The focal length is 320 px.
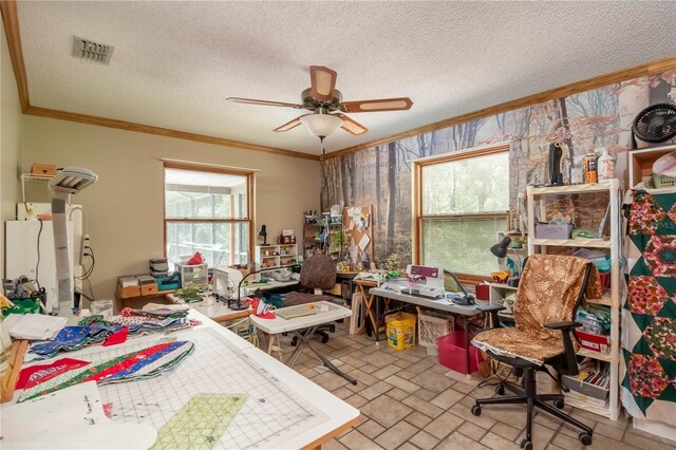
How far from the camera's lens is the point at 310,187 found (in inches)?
218

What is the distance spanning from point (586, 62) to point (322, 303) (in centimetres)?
280

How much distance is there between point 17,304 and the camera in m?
1.78

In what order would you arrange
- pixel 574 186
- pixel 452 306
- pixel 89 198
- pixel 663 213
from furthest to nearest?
pixel 89 198
pixel 452 306
pixel 574 186
pixel 663 213

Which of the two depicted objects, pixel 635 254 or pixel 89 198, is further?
pixel 89 198

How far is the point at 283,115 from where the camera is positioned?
3523 millimetres

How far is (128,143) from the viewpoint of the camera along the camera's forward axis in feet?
12.5

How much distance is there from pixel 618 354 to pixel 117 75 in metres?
4.34

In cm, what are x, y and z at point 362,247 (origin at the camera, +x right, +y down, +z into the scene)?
(38, 34, 484)

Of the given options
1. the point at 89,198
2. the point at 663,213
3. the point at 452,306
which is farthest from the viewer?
the point at 89,198

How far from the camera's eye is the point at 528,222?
274 centimetres

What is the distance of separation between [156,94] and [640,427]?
4.60 meters

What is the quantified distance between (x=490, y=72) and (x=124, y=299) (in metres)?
4.28

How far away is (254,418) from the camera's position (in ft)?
3.01

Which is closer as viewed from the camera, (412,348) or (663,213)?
(663,213)

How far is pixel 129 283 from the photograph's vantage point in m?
3.49

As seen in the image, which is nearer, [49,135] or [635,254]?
[635,254]

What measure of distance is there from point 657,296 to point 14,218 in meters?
4.85

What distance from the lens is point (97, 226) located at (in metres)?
3.62

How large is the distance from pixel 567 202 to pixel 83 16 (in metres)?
3.85

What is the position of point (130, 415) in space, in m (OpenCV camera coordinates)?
(-0.61, 0.56, 0.94)

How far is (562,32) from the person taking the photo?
2.08 metres

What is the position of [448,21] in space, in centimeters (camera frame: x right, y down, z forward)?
(68, -125, 197)
